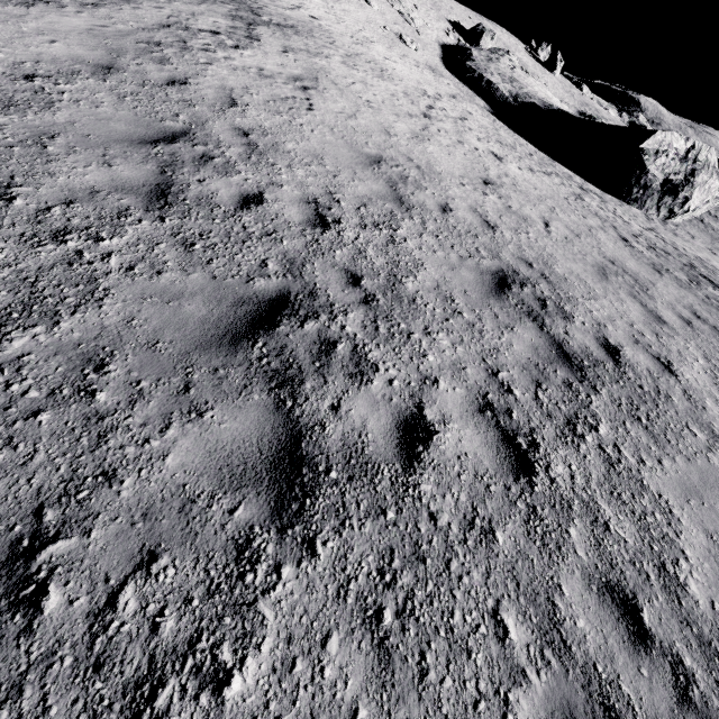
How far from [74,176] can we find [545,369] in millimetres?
6313

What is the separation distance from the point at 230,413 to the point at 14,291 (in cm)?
228

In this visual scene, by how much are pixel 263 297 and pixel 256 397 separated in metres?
1.37

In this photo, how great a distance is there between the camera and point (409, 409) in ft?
11.2

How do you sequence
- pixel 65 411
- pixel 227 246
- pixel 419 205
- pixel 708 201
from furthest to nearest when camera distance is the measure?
pixel 708 201, pixel 419 205, pixel 227 246, pixel 65 411

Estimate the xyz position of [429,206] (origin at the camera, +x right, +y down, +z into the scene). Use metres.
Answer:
(1.42, -3.09, 7.25)

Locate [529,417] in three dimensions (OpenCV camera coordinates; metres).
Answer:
(1.82, 0.62, 3.84)

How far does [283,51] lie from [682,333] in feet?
42.0

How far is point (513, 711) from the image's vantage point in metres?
2.07

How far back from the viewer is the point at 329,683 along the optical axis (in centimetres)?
193

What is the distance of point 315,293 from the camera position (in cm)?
423

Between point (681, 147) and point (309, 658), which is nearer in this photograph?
point (309, 658)

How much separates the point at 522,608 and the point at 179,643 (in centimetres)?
217

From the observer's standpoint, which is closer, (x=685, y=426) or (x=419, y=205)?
(x=685, y=426)

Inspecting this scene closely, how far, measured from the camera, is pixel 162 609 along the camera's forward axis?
6.39 ft

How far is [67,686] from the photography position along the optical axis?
5.49ft

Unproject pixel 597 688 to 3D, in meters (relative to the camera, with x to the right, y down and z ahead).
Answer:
(1.50, 2.08, 2.28)

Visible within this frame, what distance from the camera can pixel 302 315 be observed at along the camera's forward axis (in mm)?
3910

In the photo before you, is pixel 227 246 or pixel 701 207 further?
pixel 701 207

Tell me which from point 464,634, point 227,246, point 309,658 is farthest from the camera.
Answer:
point 227,246

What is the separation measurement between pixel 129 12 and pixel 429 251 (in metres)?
9.25

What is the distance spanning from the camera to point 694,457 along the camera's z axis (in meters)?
4.25

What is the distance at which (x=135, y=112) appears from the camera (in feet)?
19.3
